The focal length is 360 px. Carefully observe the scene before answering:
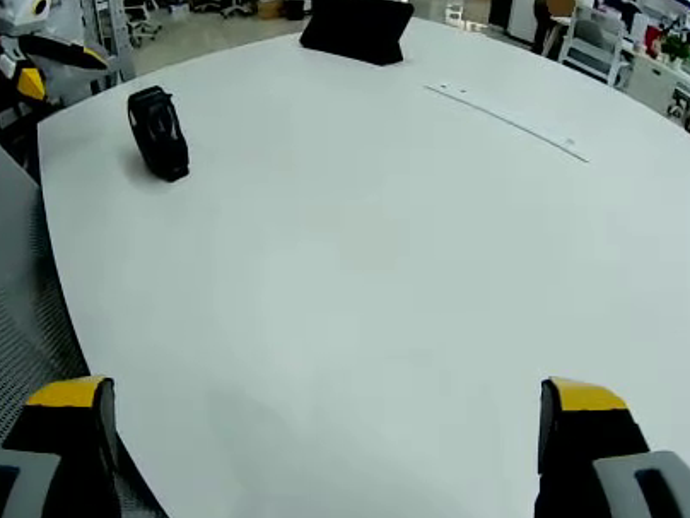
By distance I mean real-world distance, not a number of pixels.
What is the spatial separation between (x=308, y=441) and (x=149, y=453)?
0.314ft

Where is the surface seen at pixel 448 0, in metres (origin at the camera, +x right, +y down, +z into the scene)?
(1.753, -4.008, 4.521)

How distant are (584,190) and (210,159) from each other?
0.46 meters

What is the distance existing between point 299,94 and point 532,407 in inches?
19.59

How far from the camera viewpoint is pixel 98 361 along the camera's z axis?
0.672 feet

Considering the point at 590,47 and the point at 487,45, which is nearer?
the point at 487,45

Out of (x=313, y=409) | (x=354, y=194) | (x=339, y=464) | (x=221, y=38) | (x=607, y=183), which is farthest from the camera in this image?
(x=221, y=38)

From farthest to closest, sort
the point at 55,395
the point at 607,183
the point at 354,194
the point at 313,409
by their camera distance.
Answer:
the point at 607,183
the point at 354,194
the point at 313,409
the point at 55,395

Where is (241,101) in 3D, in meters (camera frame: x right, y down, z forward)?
(-0.152, -0.232, 0.486)

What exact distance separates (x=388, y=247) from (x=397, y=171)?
4.46 inches

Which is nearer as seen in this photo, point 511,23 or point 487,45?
point 487,45

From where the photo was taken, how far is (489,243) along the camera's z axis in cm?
30.9

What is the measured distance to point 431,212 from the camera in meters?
0.33

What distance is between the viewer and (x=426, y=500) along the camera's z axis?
0.17 m

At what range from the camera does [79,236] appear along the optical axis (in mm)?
282

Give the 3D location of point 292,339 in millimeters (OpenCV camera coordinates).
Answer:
(-34, 54, 237)

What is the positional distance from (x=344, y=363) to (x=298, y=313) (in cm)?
5.0

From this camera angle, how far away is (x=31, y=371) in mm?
172

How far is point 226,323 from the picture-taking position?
24.0cm

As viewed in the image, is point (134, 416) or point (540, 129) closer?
point (134, 416)

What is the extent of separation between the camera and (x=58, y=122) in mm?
452

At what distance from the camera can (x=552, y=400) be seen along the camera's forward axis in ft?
0.30

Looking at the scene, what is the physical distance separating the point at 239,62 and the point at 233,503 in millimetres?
715
